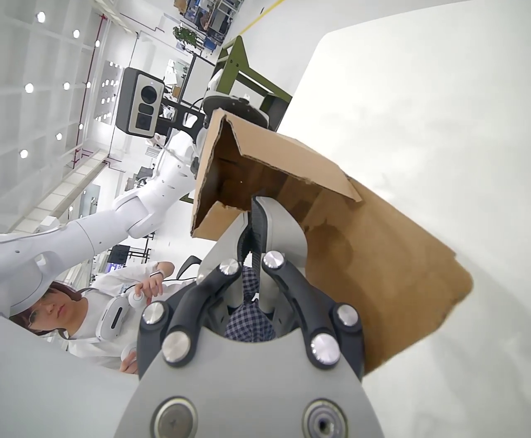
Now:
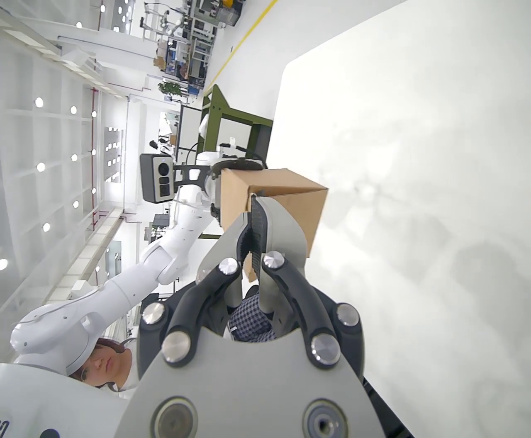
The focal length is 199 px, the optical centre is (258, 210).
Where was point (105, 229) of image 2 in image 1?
[85, 170]
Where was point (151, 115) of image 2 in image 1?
[158, 59]
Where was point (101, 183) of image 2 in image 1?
[90, 120]
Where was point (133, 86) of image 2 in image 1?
[146, 23]
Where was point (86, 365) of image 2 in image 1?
[36, 307]
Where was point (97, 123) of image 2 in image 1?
[99, 54]
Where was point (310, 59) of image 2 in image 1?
[353, 32]
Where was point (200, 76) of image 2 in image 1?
[221, 31]
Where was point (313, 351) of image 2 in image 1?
on the gripper
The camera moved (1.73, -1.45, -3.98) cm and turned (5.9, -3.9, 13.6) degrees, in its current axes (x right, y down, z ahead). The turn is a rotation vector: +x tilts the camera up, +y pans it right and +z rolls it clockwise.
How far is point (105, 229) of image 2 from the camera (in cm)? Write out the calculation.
Same point in image 1: (85, 170)
Lens distortion: too large to triangulate
Estimated depth: about 532.6 cm
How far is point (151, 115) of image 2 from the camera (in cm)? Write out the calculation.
Same point in image 1: (158, 59)
Lens distortion: too large to triangulate
Estimated depth: about 519.5 cm
